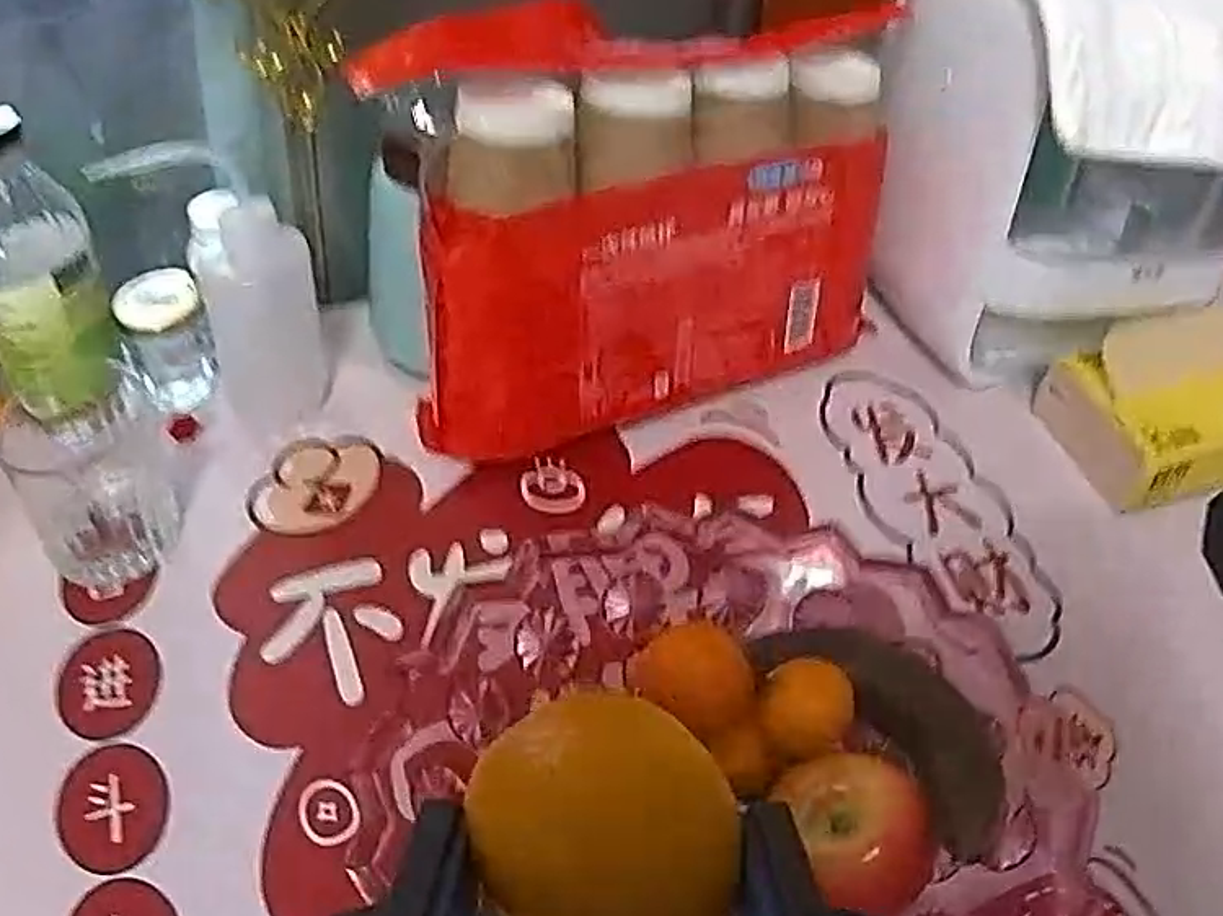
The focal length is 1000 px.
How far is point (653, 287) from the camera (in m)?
0.495
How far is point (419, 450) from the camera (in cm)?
54.5
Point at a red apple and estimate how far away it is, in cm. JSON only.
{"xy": [860, 810], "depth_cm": 35.0}
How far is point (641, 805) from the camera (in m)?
0.106
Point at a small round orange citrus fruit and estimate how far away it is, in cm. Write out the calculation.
Position in the image: (597, 810)
Edge pixels: (504, 915), (711, 760)
Size in pixels = sqrt((711 - 504)^2 + (915 - 760)^2) = 259 px
Physical size ≈ 2.9 cm
Depth = focal length * physical size / size in pixels = 1000 * 2.9 / 259 = 11.2 cm
